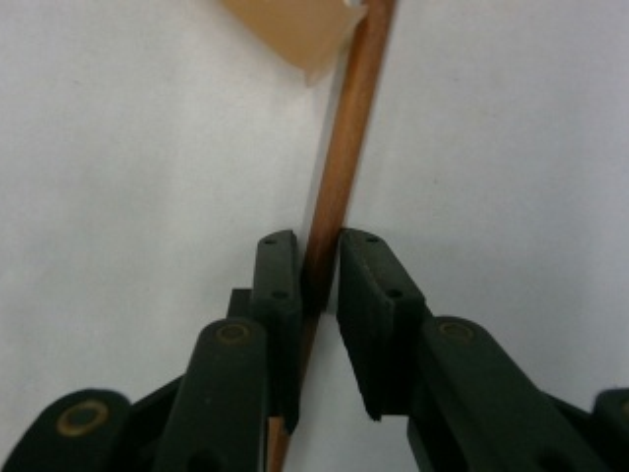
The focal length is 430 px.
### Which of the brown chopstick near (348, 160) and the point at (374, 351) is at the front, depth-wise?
the point at (374, 351)

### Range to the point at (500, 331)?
11.3 cm

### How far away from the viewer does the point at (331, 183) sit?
10.8 cm

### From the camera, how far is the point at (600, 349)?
11.4 cm

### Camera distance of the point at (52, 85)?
10.4 cm

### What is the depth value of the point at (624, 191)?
11.2 cm

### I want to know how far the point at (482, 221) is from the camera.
11.1 cm

